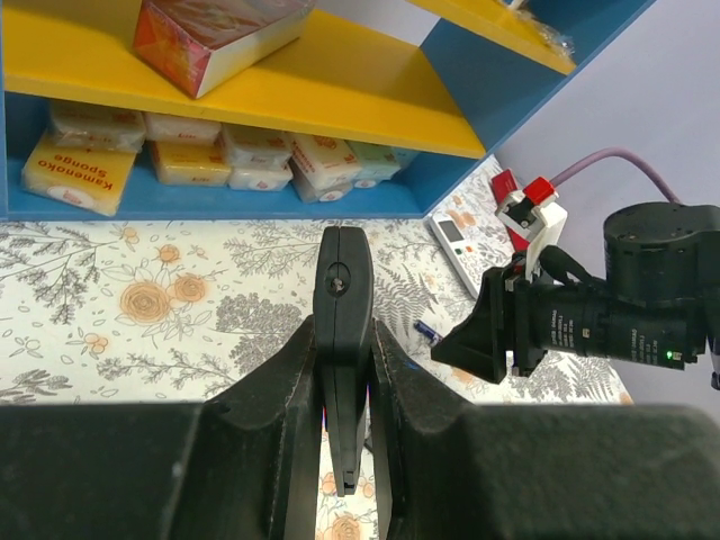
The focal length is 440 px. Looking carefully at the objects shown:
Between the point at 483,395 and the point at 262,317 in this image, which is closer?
the point at 262,317

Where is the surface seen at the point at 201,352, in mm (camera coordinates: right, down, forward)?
(-127, 67, 375)

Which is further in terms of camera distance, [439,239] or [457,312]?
[439,239]

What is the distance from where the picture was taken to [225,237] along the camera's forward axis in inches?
17.75

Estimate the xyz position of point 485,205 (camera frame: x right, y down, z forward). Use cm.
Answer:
(24.2, -12.4, 79.5)

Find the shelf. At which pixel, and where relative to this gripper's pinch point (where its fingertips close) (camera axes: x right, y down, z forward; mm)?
(281,96), offset (-59, -172, 232)

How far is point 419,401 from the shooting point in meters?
0.078

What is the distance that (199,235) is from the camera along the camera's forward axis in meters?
0.435

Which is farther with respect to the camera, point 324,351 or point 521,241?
point 521,241

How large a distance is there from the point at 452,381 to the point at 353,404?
435mm

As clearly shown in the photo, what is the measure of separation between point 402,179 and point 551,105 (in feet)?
1.491

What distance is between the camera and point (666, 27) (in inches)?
28.74

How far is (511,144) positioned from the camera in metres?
0.971

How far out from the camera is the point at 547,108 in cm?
90.1

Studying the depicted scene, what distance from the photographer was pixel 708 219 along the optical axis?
0.277m

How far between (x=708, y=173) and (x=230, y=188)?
2.378ft

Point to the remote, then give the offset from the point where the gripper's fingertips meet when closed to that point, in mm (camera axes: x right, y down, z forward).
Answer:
(452, 248), offset (147, -55, 481)

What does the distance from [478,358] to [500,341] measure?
3.5 cm

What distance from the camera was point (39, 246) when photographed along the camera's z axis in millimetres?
348
